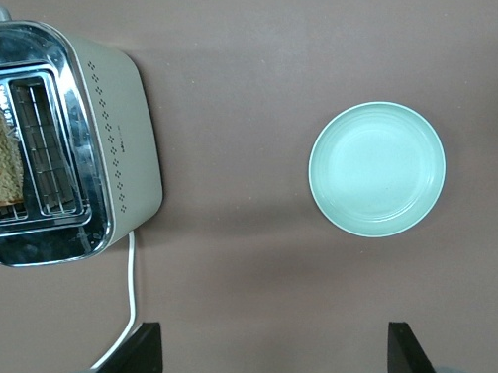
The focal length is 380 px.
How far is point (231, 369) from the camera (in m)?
0.64
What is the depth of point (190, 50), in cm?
54.6
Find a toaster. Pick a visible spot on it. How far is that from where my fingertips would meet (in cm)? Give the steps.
Where the fingertips would meet: pixel (276, 330), depth ~ 16.4 cm
Toaster: pixel (66, 92), depth ~ 37.7 cm
Forward = object depth - fingertip depth = 37.7 - 16.4 = 21.3 cm
Right of the fingertips ~ -22.1 cm
Down from the fingertips ~ -15.5 cm
Distance = sqrt(forward**2 + right**2 + down**2) = sqrt(21.3**2 + (-22.1)**2 + (-15.5)**2) = 34.4 cm
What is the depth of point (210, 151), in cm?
57.2
